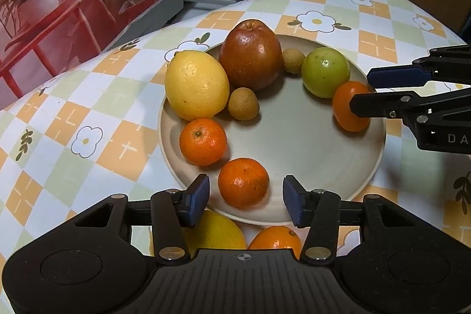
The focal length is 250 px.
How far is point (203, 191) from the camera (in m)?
0.125
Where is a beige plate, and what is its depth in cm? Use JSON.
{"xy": [316, 149], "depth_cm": 20.6}
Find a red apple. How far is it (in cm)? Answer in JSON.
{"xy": [251, 55], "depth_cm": 20.9}
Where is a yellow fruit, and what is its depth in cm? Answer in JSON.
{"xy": [213, 231], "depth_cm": 13.3}
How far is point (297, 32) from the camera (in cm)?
30.2
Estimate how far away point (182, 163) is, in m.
0.192
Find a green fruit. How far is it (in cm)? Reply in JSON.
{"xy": [326, 72], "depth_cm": 20.8}
